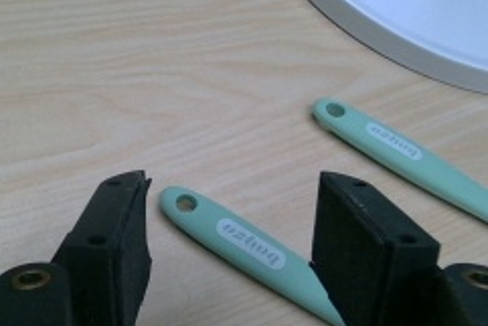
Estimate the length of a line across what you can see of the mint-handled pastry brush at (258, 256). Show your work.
Actual span ≈ 1.4 cm
Endpoints: (247, 275), (271, 237)
Span in pixels = √((271 - 247)² + (275 - 237)²) = 45 px
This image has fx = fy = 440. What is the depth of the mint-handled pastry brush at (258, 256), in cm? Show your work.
Distance from the camera = focal length × actual span / span in pixels = 440 × 1.4 / 45 = 13.7 cm
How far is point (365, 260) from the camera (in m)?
0.083
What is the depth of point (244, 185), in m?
0.159
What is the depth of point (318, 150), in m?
0.174
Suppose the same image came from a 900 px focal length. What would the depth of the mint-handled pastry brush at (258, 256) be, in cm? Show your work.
Distance from the camera = focal length × actual span / span in pixels = 900 × 1.4 / 45 = 28.0 cm
